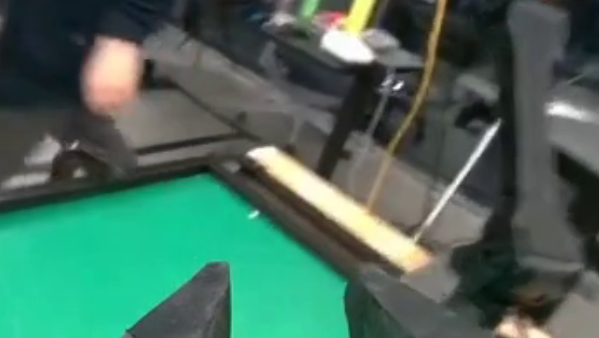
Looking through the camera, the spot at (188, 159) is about 74.5 cm away.
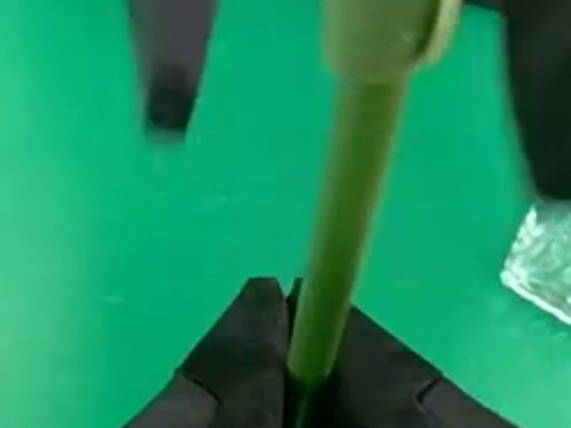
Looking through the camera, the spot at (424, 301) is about 32.9 cm away.
